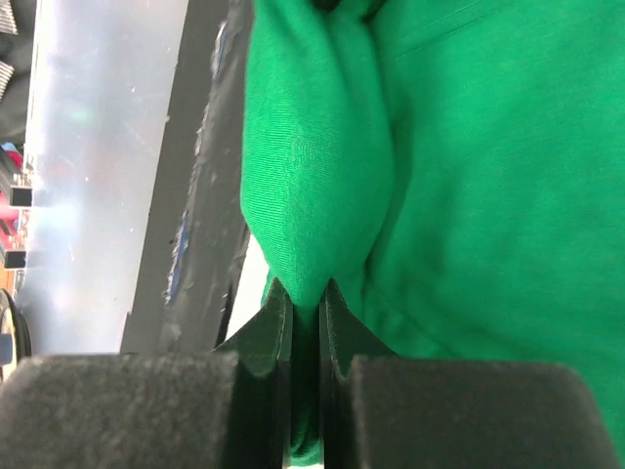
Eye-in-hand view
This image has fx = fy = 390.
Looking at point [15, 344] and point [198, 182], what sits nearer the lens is point [198, 182].
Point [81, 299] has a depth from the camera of 44.0 centimeters.
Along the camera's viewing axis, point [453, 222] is 14.7 centimeters out.
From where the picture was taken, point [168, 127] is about 30.2 centimeters away.
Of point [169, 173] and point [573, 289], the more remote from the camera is point [169, 173].
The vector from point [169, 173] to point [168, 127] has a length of 3.6 centimeters.
